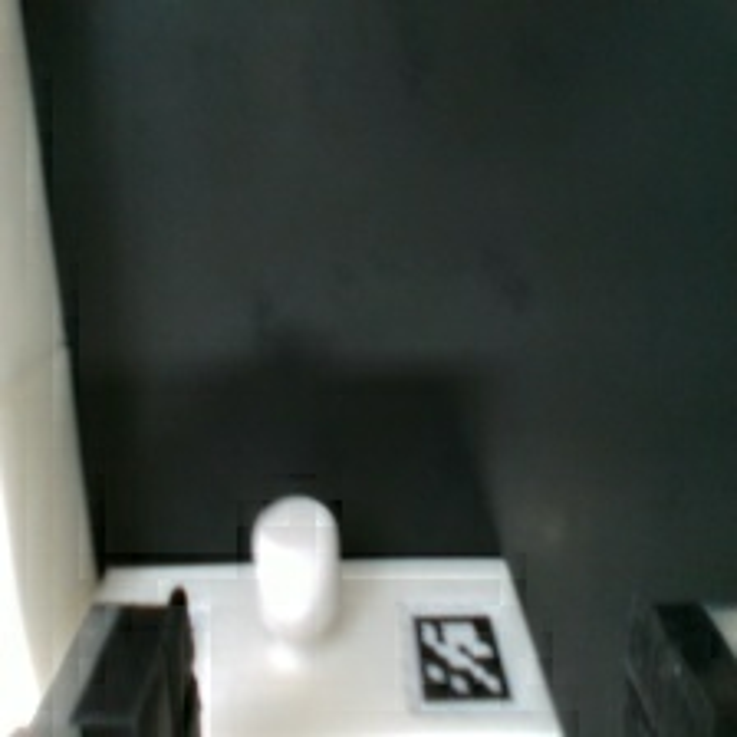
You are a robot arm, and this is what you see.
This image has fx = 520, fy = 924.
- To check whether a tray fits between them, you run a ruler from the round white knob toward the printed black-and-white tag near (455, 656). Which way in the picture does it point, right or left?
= right
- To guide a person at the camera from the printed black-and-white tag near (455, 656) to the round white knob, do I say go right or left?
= left
